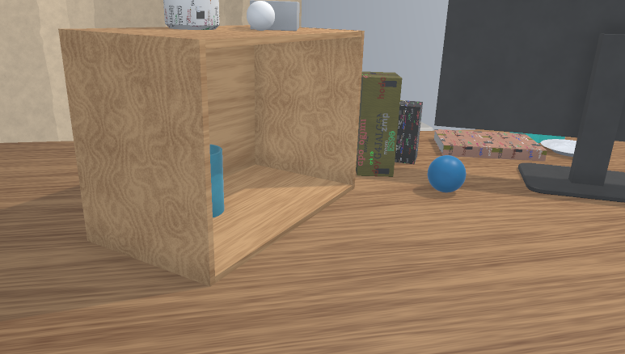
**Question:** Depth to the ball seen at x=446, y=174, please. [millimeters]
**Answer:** 841

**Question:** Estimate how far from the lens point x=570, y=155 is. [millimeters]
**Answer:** 1127

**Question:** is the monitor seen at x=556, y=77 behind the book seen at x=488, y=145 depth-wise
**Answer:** nope

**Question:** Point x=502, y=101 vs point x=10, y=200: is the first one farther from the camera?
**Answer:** yep

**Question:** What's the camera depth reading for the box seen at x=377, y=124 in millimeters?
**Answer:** 917

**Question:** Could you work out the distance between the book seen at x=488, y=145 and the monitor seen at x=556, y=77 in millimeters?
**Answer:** 244

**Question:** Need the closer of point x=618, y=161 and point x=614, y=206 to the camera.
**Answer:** point x=614, y=206

